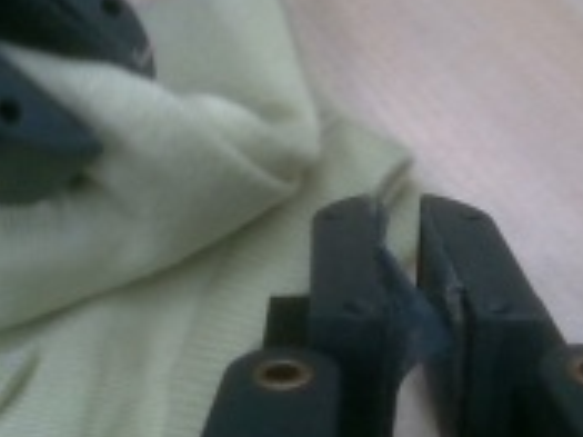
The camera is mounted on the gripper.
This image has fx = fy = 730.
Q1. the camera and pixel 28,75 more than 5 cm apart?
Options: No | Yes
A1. Yes

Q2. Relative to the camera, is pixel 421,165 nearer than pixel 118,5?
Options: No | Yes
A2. No

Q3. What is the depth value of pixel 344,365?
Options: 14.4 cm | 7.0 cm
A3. 7.0 cm

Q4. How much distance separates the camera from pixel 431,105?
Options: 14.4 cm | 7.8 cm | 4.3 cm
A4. 14.4 cm

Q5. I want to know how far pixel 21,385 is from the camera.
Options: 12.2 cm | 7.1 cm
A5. 12.2 cm

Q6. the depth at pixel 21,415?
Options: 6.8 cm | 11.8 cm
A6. 11.8 cm

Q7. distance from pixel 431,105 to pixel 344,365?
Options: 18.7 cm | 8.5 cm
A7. 8.5 cm

